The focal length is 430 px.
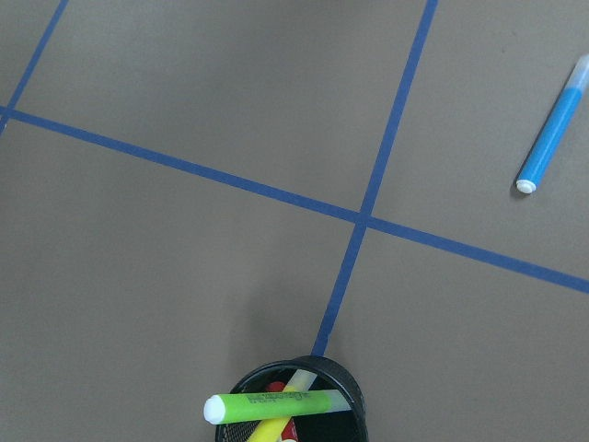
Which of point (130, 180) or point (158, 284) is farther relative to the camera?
point (130, 180)

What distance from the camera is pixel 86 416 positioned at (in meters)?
0.371

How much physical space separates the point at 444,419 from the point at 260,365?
14.8 cm

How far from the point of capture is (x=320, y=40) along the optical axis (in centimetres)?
41.6

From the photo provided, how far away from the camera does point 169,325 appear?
376mm

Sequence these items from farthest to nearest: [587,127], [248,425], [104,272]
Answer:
[104,272] > [587,127] > [248,425]

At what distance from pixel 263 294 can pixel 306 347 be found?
0.187 feet

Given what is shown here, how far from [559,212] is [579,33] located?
0.165m

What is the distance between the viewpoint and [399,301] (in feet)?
1.139

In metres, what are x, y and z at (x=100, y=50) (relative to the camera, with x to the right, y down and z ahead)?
(-0.209, -0.186, 0.460)

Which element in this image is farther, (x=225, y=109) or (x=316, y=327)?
(x=225, y=109)

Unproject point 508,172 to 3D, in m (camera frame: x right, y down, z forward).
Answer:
(0.178, -0.042, 0.355)

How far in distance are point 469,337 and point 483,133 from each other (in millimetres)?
171

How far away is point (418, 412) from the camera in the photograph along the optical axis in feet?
1.070

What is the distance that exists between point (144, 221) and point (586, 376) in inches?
15.15

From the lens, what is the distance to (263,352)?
0.356 metres

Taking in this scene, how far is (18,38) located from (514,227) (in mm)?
556

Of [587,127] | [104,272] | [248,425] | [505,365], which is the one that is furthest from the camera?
[104,272]

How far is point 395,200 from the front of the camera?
0.366 metres

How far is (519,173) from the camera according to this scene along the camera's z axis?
35.3 centimetres

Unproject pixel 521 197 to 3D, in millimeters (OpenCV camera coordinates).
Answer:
(185, -21, 348)

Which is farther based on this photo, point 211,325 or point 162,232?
point 162,232

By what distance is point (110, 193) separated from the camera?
0.417 meters
